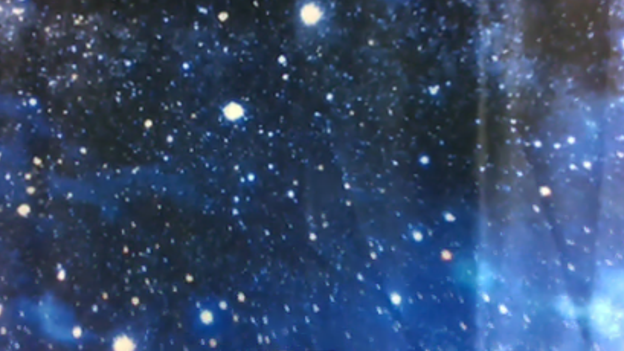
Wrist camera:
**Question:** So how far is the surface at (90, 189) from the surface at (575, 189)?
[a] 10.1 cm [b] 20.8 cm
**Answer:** [b]

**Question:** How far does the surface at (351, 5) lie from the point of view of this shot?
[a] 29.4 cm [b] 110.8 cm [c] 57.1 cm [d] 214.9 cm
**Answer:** [a]

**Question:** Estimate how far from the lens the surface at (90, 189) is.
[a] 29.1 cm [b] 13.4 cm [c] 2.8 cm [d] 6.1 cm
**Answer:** [a]

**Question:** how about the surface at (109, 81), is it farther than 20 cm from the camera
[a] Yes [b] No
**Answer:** [a]

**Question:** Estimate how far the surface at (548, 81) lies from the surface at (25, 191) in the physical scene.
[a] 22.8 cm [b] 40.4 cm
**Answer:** [a]

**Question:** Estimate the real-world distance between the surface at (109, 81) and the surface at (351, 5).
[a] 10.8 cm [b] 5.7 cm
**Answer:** [a]

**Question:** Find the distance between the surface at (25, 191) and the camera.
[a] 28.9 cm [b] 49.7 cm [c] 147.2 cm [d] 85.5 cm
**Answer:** [a]

